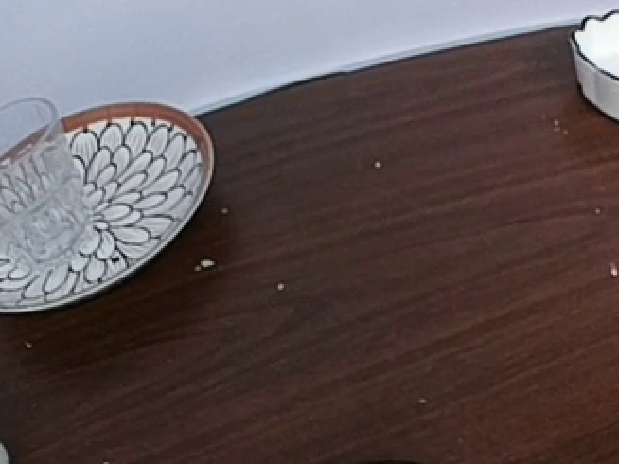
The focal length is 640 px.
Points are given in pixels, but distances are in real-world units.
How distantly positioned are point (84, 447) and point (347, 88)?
0.350 meters

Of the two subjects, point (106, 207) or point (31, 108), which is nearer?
point (31, 108)

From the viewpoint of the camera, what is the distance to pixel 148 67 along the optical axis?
52.2cm

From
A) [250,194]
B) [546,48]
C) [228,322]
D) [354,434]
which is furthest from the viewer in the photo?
[546,48]

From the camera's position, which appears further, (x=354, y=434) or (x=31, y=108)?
(x=31, y=108)

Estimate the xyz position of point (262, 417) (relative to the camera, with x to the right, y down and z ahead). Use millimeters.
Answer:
(-26, 94, 319)

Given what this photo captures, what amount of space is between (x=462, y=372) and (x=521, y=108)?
25.0 centimetres

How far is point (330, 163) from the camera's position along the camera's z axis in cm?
45.8

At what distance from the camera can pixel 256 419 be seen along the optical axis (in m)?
0.318

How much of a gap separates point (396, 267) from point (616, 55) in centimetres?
29.7

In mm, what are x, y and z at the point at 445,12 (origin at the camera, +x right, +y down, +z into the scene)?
(121, -208, 567)

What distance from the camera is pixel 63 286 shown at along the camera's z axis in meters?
0.397

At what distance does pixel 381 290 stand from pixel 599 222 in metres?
0.150

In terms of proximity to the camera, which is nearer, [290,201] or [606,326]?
[606,326]

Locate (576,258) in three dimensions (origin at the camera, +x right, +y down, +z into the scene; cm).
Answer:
(16.1, 1.4, 36.1)

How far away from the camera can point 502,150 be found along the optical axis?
17.45 inches

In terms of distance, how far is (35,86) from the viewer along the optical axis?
1.637 feet

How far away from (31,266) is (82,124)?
140 mm

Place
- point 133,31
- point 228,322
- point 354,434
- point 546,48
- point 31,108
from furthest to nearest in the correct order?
point 546,48
point 133,31
point 31,108
point 228,322
point 354,434

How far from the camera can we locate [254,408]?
32.3 centimetres

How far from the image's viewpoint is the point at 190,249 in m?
0.416

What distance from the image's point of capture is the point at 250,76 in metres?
0.556

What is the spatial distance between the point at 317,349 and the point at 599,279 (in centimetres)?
17.0
